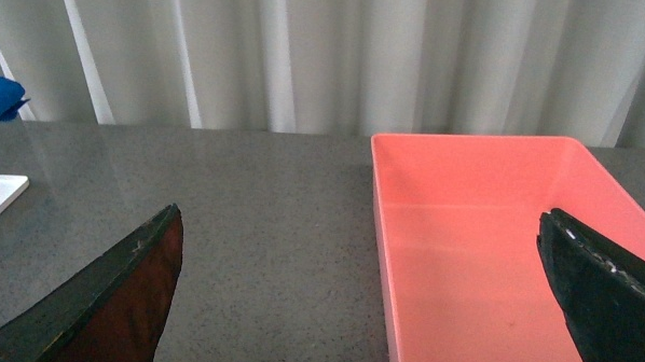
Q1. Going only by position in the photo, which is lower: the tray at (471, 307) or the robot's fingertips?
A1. The tray at (471, 307).

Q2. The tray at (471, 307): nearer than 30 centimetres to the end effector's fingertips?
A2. No.

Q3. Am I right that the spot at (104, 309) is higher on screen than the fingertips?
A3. No.

